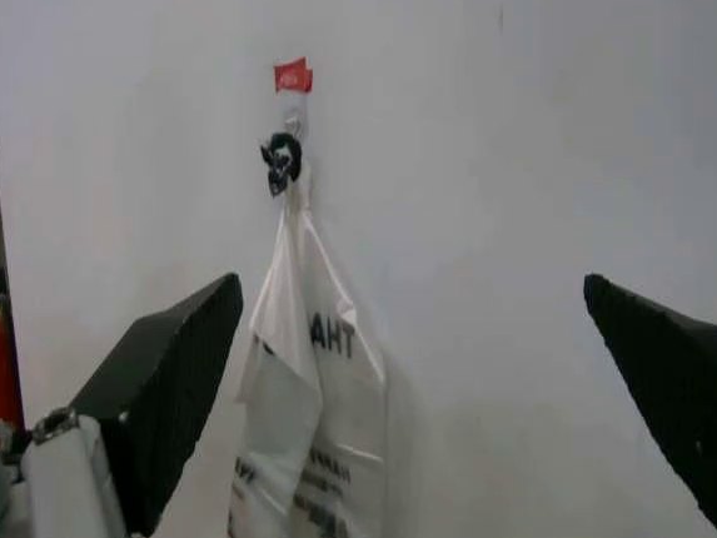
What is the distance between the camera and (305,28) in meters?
0.517

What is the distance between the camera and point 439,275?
0.461 meters

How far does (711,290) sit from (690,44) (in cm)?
16.4

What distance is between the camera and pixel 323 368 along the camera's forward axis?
523 mm

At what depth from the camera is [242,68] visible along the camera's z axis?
567 millimetres

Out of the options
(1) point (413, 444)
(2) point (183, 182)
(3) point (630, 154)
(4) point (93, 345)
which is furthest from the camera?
(4) point (93, 345)

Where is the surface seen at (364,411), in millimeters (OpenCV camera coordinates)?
(8, 131, 493)

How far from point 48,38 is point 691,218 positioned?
1017 millimetres

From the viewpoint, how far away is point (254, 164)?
57.0 centimetres

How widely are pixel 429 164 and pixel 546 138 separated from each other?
0.400 feet

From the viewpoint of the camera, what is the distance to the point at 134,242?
695mm

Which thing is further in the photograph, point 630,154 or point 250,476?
point 250,476

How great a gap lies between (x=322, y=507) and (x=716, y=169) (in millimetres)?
522

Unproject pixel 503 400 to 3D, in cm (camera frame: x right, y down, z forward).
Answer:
(16.0, 10.9, 43.7)

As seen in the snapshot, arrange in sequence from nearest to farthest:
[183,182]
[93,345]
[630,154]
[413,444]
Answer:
[630,154], [413,444], [183,182], [93,345]

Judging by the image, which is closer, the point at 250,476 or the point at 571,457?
the point at 571,457

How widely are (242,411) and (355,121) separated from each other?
0.361 metres

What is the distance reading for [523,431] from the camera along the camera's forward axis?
0.430 meters

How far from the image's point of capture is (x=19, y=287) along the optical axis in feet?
2.867

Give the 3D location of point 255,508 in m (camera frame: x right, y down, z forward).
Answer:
(-0.135, 0.236, 0.527)

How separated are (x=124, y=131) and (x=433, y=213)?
54.4 cm

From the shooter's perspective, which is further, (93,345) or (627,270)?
(93,345)

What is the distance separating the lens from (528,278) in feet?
1.370
